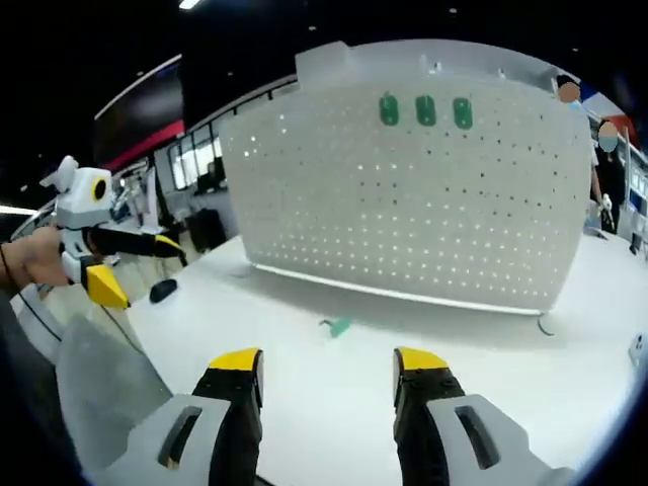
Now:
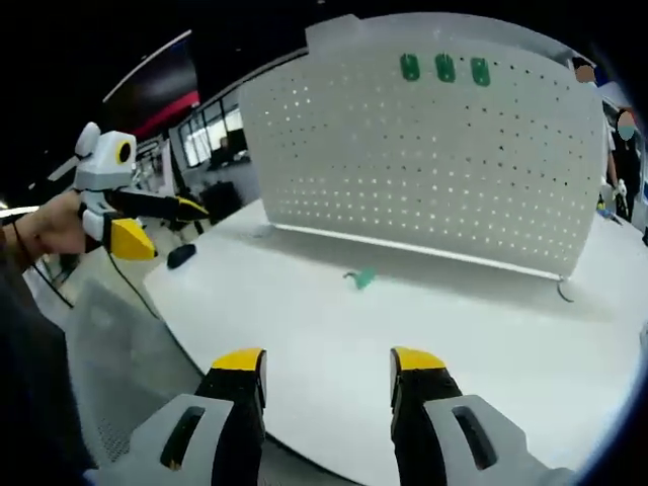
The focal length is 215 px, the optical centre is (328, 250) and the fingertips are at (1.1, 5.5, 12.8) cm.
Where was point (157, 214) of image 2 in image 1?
[135, 251]
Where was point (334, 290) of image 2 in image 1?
[310, 337]
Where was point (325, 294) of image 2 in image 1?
[301, 341]
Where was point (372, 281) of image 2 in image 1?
[347, 329]
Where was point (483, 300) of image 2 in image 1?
[459, 342]
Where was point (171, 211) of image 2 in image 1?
[148, 248]
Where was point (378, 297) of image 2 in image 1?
[353, 345]
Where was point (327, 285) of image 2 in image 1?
[304, 331]
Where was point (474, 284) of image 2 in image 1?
[449, 326]
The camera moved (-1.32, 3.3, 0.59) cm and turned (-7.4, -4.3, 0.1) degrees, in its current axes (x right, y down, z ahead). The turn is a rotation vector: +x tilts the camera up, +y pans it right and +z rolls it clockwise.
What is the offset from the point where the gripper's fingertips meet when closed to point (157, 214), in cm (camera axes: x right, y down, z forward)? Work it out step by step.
Same point in image 1: (135, 251)
Lens distortion: too large to triangulate
Estimated depth ≈ 20.3 cm
Right of the camera ≈ -21.3 cm
Down from the camera ≈ -4.6 cm
From the fingertips = (right, down, depth) - fingertips = (-21.3, -4.6, 20.3) - (1.1, 5.5, 12.8) = (-22.4, -10.1, 7.5) cm
Would closing now pinch that exact spot? no
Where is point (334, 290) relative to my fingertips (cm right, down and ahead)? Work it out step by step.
Same point in image 1: (310, 337)
Lens distortion: too large to triangulate
Estimated depth ≈ 33.0 cm
Right of the camera = (x - centre x) × depth / focal length = (334 - 328) × 33.0 / 215 = 0.9 cm
Down from the camera = (y - centre y) × depth / focal length = (290 - 250) × 33.0 / 215 = 6.1 cm
From the fingertips = (right, down, depth) - fingertips = (0.9, 6.1, 33.0) - (1.1, 5.5, 12.8) = (-0.2, 0.6, 20.2) cm
Would closing now pinch that exact spot? no
